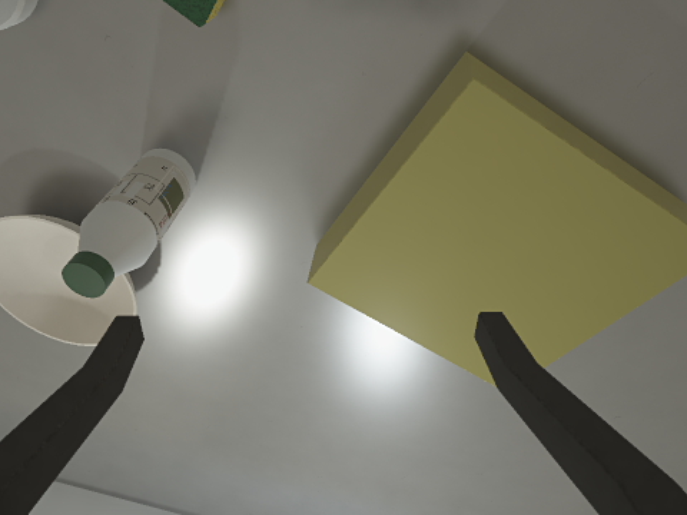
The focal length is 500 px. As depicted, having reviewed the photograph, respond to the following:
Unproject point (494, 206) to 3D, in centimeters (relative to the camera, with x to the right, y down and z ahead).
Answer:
(10.3, -3.5, 35.8)

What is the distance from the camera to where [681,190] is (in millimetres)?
397

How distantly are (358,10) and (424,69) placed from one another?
0.198 ft

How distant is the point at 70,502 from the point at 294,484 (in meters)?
0.40

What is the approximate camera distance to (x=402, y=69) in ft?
1.18

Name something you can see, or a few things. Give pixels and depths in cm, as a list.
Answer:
- bottle (129, 222): 34.1 cm
- box (504, 228): 36.7 cm
- bowl (36, 282): 51.8 cm

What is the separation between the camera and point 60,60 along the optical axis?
0.38 m

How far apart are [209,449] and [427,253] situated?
0.49 m

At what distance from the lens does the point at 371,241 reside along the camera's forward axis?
386mm

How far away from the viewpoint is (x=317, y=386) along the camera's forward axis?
0.59 meters

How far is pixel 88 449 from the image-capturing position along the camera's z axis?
749mm

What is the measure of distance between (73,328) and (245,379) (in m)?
0.20

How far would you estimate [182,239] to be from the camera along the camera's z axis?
476 mm

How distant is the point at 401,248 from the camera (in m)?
0.39

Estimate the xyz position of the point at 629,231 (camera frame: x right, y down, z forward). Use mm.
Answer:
(192, -18, 359)
